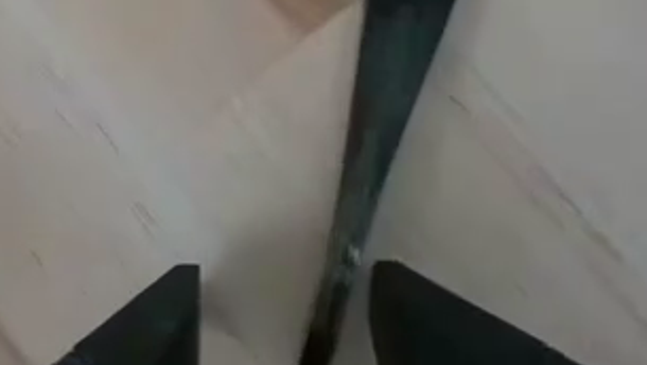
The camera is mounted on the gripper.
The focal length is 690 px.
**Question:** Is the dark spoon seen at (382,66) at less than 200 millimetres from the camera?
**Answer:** Yes

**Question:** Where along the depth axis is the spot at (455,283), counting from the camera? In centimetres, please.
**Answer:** About 10.7 centimetres

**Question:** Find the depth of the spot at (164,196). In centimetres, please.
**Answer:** About 10.6 centimetres

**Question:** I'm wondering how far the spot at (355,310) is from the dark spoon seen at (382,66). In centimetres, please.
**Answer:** About 3.6 centimetres

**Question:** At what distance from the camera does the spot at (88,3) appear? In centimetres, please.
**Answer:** About 10.8 centimetres

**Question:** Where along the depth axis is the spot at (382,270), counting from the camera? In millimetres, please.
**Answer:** About 104 millimetres

